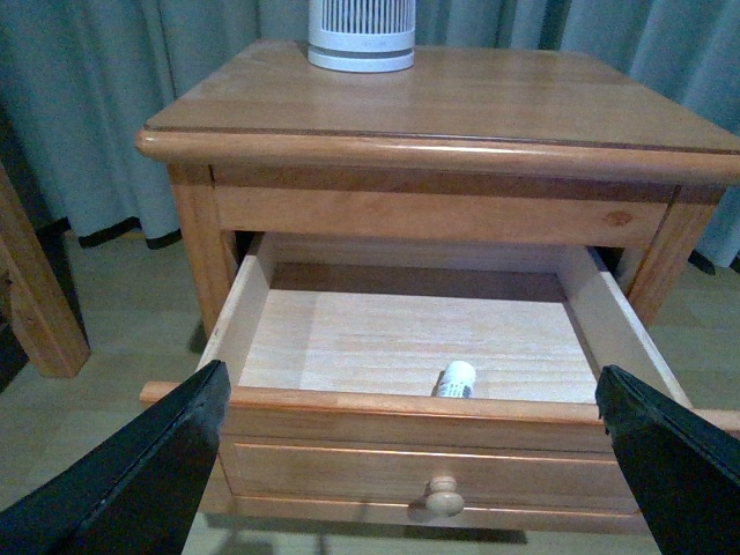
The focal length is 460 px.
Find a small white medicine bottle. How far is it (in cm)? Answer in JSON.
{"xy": [454, 377], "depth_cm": 39.4}
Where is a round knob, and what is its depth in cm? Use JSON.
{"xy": [445, 500], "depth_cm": 30.0}
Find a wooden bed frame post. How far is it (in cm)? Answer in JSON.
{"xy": [30, 289], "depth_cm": 67.5}
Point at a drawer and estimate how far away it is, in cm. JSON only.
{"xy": [404, 421], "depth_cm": 27.3}
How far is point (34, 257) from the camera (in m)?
0.675
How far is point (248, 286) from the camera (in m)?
0.424
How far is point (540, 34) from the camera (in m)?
0.818
